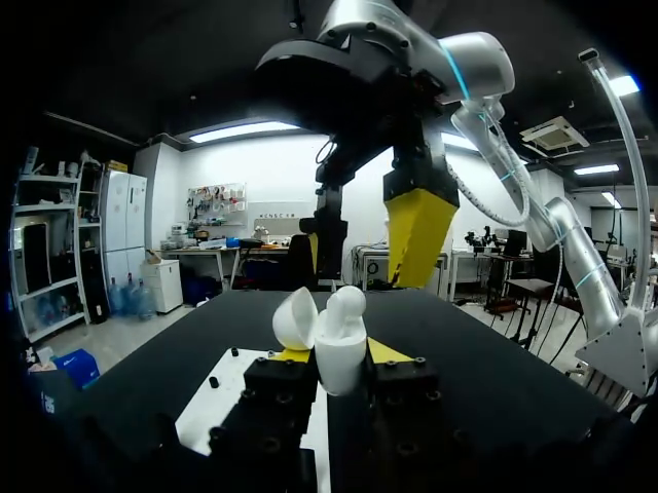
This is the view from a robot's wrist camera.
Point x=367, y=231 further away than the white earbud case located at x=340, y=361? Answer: yes
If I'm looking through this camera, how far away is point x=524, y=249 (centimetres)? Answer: about 267.0 centimetres
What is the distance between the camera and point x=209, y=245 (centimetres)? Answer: about 244.0 centimetres
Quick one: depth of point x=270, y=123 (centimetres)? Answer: about 235.9 centimetres
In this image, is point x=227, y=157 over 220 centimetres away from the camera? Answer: yes
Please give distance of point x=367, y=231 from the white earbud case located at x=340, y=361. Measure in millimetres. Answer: about 3037 millimetres
